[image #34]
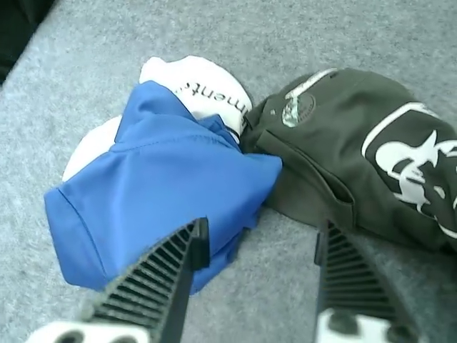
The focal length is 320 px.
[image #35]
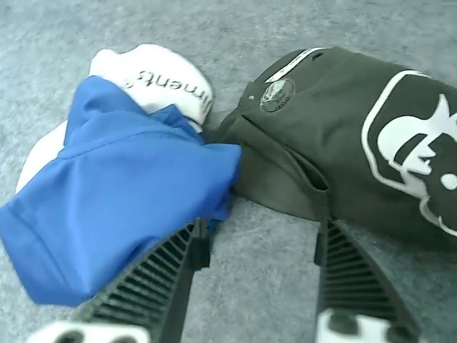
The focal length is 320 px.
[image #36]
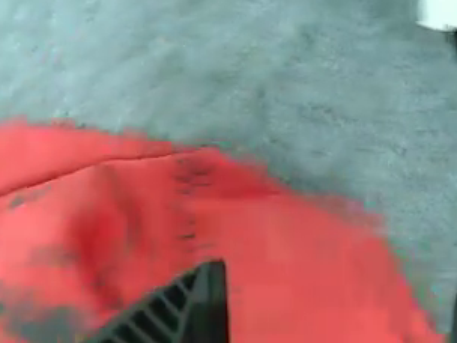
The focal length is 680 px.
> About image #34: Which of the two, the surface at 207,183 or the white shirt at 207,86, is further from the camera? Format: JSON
{"result": "white shirt at 207,86"}
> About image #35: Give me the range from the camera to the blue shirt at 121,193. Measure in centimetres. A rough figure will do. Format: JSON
{"result_cm": 20}
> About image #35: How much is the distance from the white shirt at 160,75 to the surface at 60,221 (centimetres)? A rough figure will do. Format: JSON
{"result_cm": 16}
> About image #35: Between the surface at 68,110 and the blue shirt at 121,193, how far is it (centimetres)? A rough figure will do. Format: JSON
{"result_cm": 20}
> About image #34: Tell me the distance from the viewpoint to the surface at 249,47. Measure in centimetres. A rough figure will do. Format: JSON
{"result_cm": 37}
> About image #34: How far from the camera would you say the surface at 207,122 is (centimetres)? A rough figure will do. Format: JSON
{"result_cm": 28}
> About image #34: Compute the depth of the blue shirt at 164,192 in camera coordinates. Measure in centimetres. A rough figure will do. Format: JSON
{"result_cm": 21}
